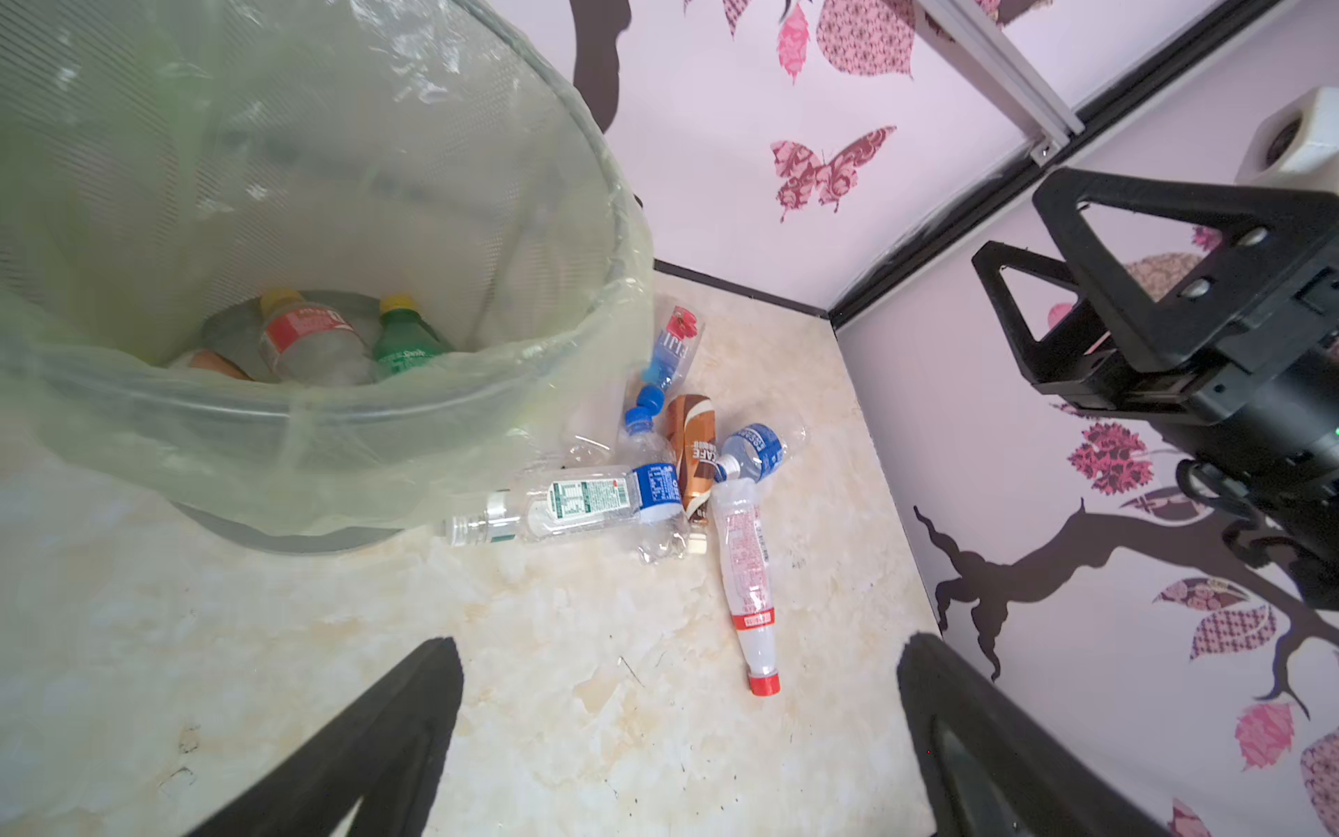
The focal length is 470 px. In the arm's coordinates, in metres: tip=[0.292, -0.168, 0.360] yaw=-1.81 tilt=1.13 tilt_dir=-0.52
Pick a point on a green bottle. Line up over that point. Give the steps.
Green bottle: at (411, 344)
Where the gripper would land: (425, 716)
Gap right in the picture ≈ -0.086 m
Gap up in the picture ≈ 0.253 m
Picture right, in the arm's axes = (cos(yaw), sin(yaw)) = (cos(-1.81), sin(-1.81)) = (-0.237, -0.972)
Picture up, in the arm's axes = (-sin(yaw), cos(yaw)) = (0.972, -0.237)
Move = gap right · picture right + gap up · picture up = -0.086 · (-0.237, -0.972) + 0.253 · (0.972, -0.237) = (0.266, 0.024) m
Target = tip + move = (0.292, -0.168) + (0.266, 0.024) = (0.558, -0.144) m
Length of the move = √(0.266² + 0.024²) = 0.267 m
Lined up already (within 0.02 m)? 0.267 ≥ 0.02, so no
